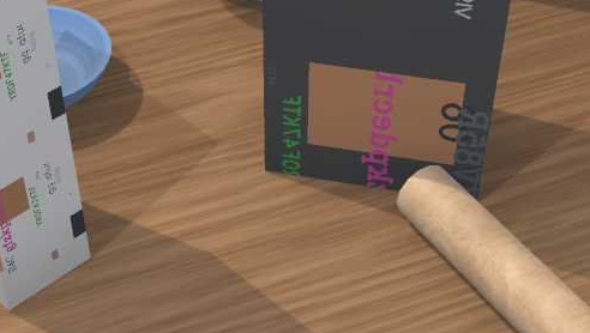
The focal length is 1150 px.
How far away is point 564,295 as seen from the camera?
16.28 inches

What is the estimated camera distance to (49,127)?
40.5cm

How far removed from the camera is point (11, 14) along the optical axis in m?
0.37

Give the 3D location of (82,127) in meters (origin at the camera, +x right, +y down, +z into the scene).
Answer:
(-0.096, -0.018, 0.519)

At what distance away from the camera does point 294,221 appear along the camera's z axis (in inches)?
18.74

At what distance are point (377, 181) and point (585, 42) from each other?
0.15m

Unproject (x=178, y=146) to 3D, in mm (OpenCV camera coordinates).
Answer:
(-52, -9, 509)

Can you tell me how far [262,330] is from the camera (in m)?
0.43

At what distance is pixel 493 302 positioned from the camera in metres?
0.43

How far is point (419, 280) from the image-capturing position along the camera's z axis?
45.2 cm

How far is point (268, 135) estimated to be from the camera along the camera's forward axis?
483mm

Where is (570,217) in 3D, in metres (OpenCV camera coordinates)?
(0.114, 0.021, 0.479)

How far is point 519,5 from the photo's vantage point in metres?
0.59
